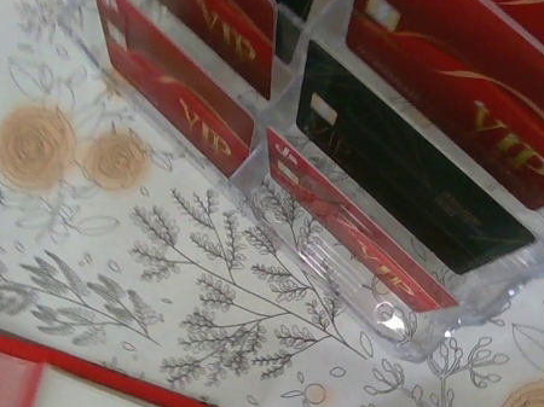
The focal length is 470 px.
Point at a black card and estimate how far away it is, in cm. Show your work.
Pixel: (427, 193)
Opposite edges: (304, 83), (497, 256)
Size in pixels = √((497 - 304)² + (256 - 83)²) = 259 px
True size ≈ 8.4 cm
Depth = focal length × true size / size in pixels = 470 × 8.4 / 259 = 15.2 cm
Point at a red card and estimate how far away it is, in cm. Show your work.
Pixel: (204, 112)
Opposite edges: (99, 11), (248, 155)
Size in pixels = √((248 - 99)² + (155 - 11)²) = 207 px
True size ≈ 8.3 cm
Depth = focal length × true size / size in pixels = 470 × 8.3 / 207 = 18.8 cm
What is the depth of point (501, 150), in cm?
14.3
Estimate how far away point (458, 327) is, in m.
0.201
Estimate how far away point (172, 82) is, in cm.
18.4
